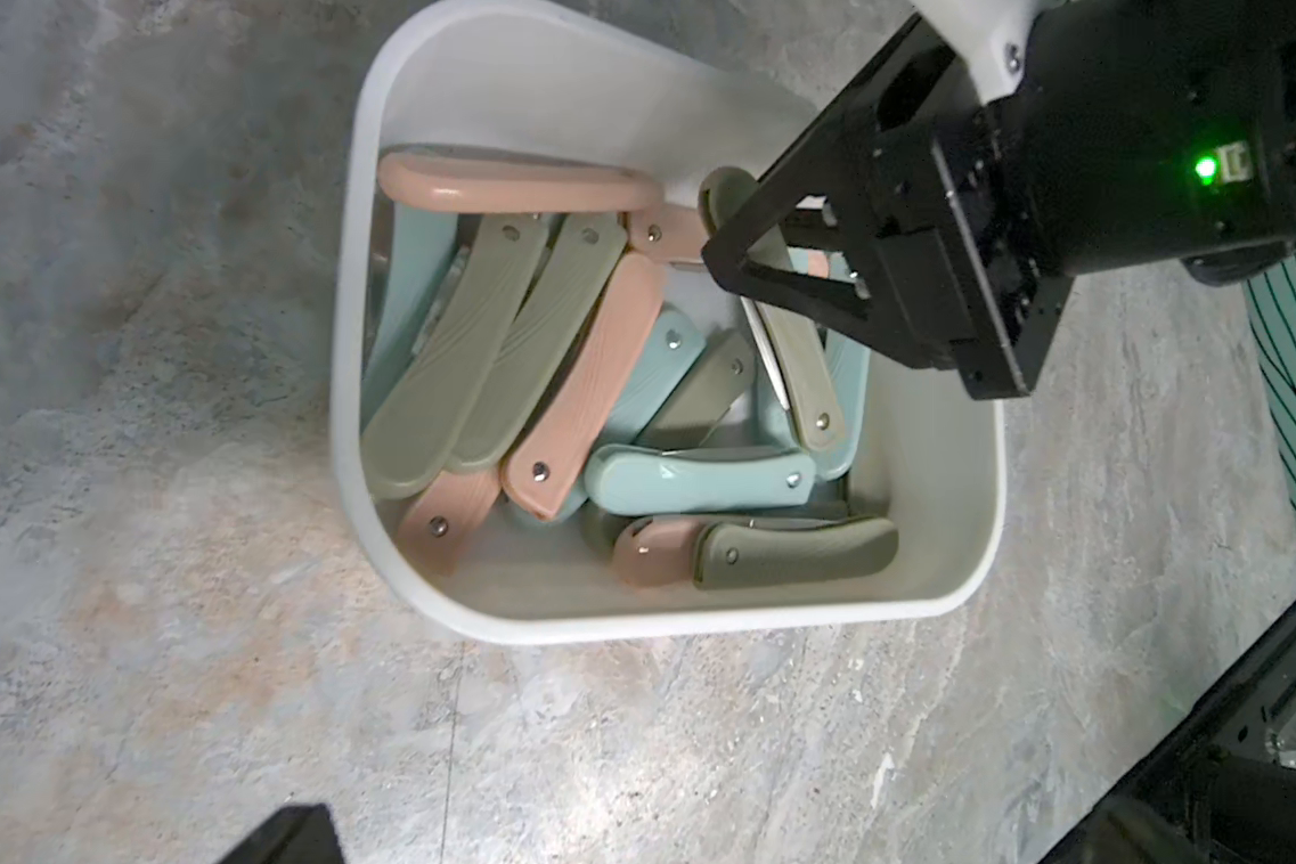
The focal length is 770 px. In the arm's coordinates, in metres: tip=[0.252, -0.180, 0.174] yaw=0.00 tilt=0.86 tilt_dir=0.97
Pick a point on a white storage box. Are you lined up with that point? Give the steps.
White storage box: pixel (500, 71)
Going straight down, the gripper lands at: (401, 685)
Error right in the image ≈ 0.006 m
Error up in the image ≈ 0.168 m
Image right, in the arm's axes = (cos(yaw), sin(yaw)) = (cos(0.00), sin(0.00)) = (1.000, 0.000)
Image up, in the arm's axes = (-sin(yaw), cos(yaw)) = (0.000, 1.000)
Move = error right · image right + error up · image up = 0.006 · (1.000, 0.000) + 0.168 · (0.000, 1.000) = (0.006, 0.168) m
New position = tip + move = (0.252, -0.180) + (0.006, 0.168) = (0.258, -0.012) m
Length of the move = √(0.006² + 0.168²) = 0.168 m
Lined up (within 0.02 m)? 0.168 ≥ 0.02, so no
